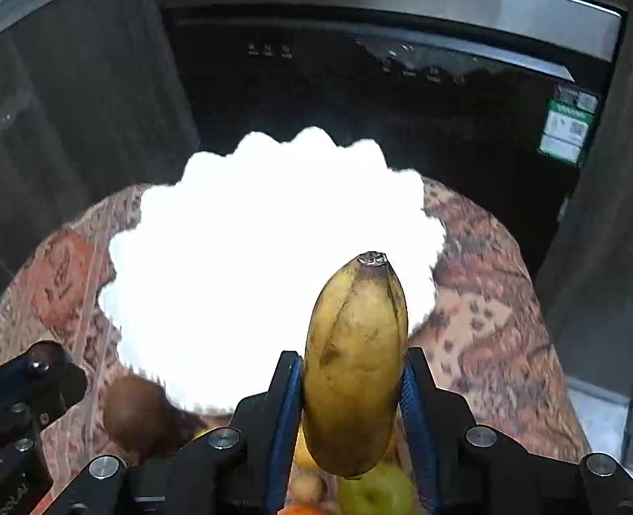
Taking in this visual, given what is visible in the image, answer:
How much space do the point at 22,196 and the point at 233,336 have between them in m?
0.410

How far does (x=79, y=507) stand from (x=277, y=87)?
0.538m

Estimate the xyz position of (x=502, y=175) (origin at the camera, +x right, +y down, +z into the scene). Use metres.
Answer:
(0.215, -0.096, 0.431)

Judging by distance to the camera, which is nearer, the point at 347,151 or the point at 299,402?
the point at 299,402

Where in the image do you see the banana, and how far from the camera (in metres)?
(354, 360), 0.095 metres

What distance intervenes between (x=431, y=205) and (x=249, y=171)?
0.192 meters

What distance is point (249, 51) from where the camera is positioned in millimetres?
489

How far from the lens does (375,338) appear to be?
95 millimetres

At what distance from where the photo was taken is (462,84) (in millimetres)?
376

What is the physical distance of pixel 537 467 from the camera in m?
0.060

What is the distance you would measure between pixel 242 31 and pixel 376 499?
528mm

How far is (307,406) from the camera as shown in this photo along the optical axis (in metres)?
0.107

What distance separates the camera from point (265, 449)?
0.074 m

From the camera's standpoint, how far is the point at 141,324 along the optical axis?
0.316 m

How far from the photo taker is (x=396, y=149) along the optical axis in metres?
0.492

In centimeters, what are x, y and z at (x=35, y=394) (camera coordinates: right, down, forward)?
(-12.2, 5.8, 13.6)

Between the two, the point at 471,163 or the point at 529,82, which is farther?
the point at 471,163

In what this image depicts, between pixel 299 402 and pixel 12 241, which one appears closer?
pixel 299 402
